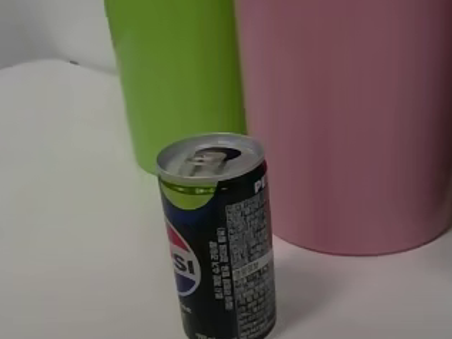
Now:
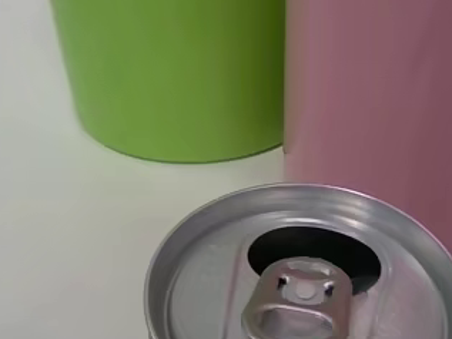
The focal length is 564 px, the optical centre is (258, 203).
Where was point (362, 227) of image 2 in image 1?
[236, 145]
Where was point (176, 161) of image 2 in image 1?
hidden
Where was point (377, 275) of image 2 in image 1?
[239, 155]
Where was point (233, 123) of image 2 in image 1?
hidden
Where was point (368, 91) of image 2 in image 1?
[271, 114]
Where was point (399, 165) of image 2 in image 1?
[289, 149]
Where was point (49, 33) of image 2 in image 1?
[118, 115]
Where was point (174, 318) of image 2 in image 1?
[166, 166]
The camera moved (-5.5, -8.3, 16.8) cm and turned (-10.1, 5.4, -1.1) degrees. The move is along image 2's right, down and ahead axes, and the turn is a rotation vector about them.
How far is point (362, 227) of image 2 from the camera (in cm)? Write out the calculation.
In image 1: (236, 145)
Lens distortion: small
Without the rotation = (236, 145) rotated by (10.1, -5.4, 1.1) degrees = (183, 40)
Parallax in y = 40 - 227 = -187 px
Pixels from centre = 40 - 203 = -163 px
Depth = (focal length * move down - pixels from centre * move ahead) / parallax = (564 * (-8.3) - (-163) * 16.8) / (-187) = (-4681.2 - (-2738.4)) / (-187) = -1942.8 / (-187) = 10.4 cm
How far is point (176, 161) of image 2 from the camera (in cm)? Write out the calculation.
In image 1: hidden, so can't triangulate
Depth by eye ≈ 29.3 cm
